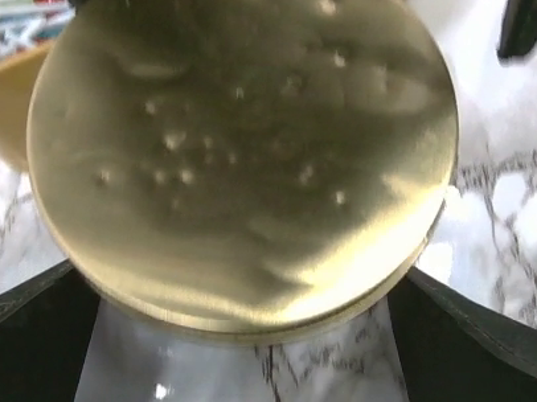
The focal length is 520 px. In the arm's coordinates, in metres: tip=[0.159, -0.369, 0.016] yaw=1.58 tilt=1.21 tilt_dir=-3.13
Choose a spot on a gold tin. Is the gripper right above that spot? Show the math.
Gold tin: at (242, 130)
Spot straight below the gripper: (240, 275)
Offset right in the picture ≈ 0.003 m
Offset up in the picture ≈ 0.014 m
Picture right, in the arm's axes = (cos(yaw), sin(yaw)) = (cos(1.58), sin(1.58)) = (-0.009, 1.000)
Picture up, in the arm's axes = (-sin(yaw), cos(yaw)) = (-1.000, -0.009)
Move = offset right × picture right + offset up × picture up = 0.003 × (-0.009, 1.000) + 0.014 × (-1.000, -0.009) = (-0.014, 0.003) m
Target = tip + move = (0.159, -0.369) + (-0.014, 0.003) = (0.145, -0.366) m
Distance to move = √((-0.014)² + 0.003²) = 0.014 m
Lined up (within 0.02 m)? 0.014 < 0.02, so yes
